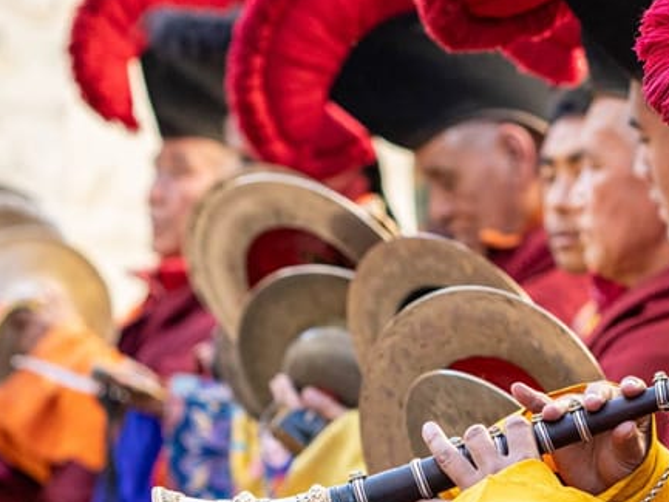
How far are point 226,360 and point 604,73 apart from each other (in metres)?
1.28

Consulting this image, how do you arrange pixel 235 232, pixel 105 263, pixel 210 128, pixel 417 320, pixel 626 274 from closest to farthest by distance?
1. pixel 417 320
2. pixel 626 274
3. pixel 235 232
4. pixel 210 128
5. pixel 105 263

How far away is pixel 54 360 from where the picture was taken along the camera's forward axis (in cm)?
533

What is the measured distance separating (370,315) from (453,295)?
57cm

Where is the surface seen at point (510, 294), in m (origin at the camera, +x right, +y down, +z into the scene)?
(0.23, 0.06, 3.01)

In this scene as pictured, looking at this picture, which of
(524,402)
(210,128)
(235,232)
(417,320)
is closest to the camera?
(524,402)

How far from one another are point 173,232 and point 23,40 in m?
2.98

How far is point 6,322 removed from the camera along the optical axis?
5342mm

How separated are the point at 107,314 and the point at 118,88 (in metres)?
0.60

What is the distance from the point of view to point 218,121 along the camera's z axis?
5.51 metres

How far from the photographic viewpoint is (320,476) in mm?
3921

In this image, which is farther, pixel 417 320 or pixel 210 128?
pixel 210 128

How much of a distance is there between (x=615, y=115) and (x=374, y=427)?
31.3 inches

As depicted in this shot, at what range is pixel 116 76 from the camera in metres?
5.90

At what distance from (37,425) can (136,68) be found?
2.43 m

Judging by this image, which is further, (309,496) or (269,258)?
(269,258)

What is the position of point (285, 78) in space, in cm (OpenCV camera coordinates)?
(-10, -35, 467)

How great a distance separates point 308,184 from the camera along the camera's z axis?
4246mm

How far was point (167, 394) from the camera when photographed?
4.75m

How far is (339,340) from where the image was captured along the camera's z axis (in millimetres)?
4034

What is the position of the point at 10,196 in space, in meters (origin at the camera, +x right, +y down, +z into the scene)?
(-0.84, -0.14, 6.00)

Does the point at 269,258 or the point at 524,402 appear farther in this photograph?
the point at 269,258

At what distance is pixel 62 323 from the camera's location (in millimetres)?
5359
